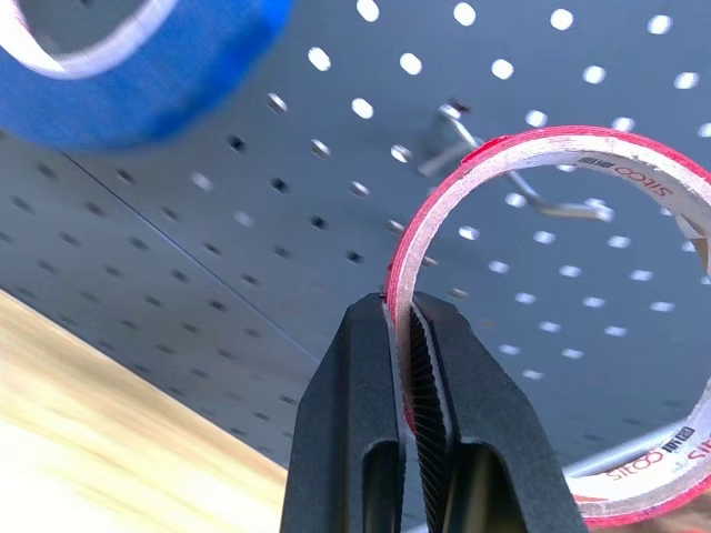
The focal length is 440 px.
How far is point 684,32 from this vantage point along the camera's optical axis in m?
0.14

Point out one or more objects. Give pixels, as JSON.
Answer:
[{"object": "metal hook", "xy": [531, 197]}]

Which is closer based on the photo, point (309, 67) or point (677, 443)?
point (677, 443)

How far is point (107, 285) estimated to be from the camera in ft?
0.73

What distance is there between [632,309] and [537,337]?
43mm

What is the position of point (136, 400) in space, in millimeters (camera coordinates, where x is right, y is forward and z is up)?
(-125, 255, -78)

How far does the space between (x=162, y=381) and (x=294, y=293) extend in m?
0.11

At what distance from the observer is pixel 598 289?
19.2 cm

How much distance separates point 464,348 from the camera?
0.239 feet

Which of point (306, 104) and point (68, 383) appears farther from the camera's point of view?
point (68, 383)

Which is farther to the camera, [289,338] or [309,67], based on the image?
[289,338]

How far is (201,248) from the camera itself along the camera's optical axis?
0.20m

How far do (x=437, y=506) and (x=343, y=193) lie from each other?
131 millimetres

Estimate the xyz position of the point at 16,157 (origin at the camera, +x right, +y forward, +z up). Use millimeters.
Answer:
(-138, 180, 46)

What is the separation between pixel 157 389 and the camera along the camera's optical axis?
0.27m

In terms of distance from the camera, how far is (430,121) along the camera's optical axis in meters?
0.16

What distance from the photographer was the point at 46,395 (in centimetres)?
22.2

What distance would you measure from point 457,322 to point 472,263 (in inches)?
4.52
